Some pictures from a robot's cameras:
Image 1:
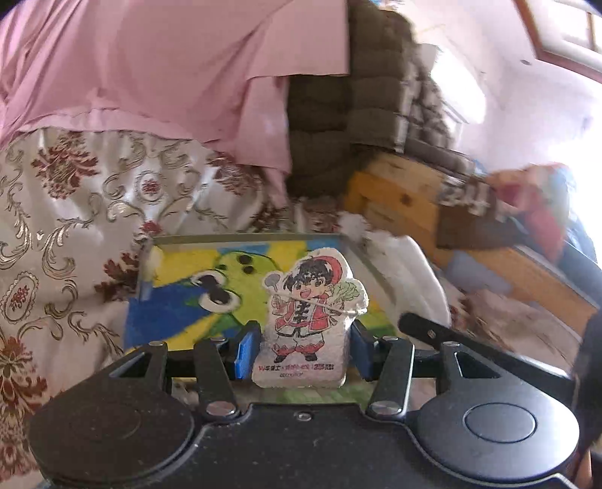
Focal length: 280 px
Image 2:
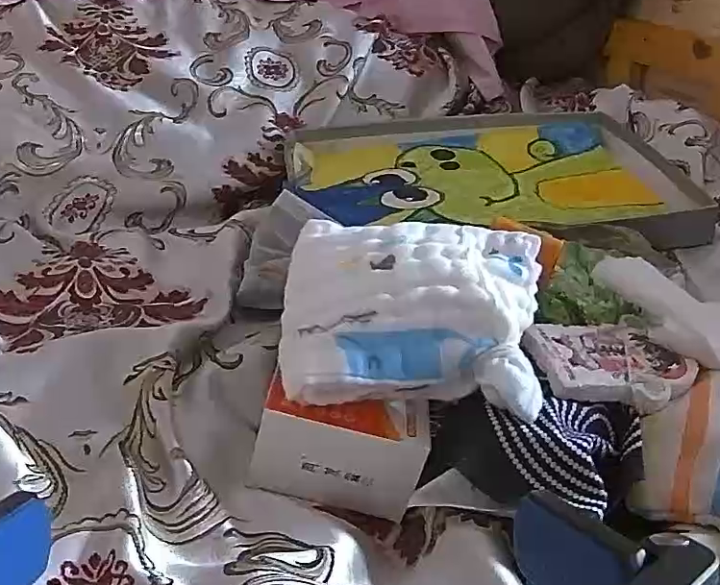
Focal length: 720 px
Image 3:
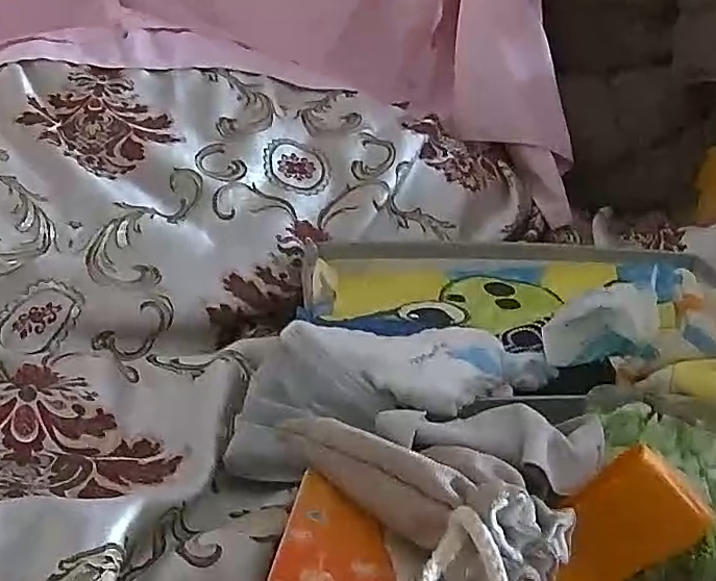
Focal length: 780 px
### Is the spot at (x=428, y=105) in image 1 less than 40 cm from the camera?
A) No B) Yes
A) No

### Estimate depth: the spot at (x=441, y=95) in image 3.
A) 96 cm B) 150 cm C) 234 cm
A) 96 cm

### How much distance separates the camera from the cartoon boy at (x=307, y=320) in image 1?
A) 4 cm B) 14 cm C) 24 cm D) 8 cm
B) 14 cm

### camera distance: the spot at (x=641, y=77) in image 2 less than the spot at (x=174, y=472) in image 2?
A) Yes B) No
B) No

